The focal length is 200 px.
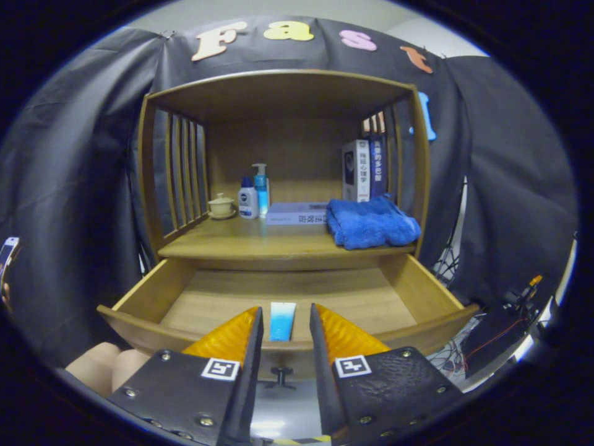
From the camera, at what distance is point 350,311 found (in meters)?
0.347

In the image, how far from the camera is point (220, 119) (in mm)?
525

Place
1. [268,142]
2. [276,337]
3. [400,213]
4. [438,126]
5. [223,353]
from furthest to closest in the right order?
[438,126] > [268,142] > [400,213] > [276,337] > [223,353]

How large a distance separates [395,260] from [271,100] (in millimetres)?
525

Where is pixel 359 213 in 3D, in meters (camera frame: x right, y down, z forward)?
(0.127, -0.023, 0.401)

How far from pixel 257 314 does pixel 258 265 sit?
15.12 inches

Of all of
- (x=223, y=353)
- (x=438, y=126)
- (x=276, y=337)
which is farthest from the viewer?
(x=438, y=126)

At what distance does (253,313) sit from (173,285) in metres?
0.341

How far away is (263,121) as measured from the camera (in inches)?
23.37

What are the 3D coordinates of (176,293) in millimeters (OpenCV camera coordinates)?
(-263, 174, 359)

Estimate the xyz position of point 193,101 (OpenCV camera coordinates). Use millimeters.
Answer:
(-230, -326, 337)

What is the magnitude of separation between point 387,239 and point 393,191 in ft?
0.576

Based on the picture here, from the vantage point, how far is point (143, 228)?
0.627 meters

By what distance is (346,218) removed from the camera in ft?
1.222

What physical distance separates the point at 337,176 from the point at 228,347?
0.662 metres

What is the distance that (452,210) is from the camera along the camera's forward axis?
0.887 m

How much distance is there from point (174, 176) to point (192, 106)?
0.705 feet

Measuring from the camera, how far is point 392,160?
0.442m

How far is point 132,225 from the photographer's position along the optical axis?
0.584 meters

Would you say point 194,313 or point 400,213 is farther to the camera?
point 400,213

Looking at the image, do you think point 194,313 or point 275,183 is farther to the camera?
point 275,183

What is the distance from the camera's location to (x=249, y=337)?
91mm

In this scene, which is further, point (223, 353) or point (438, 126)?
point (438, 126)
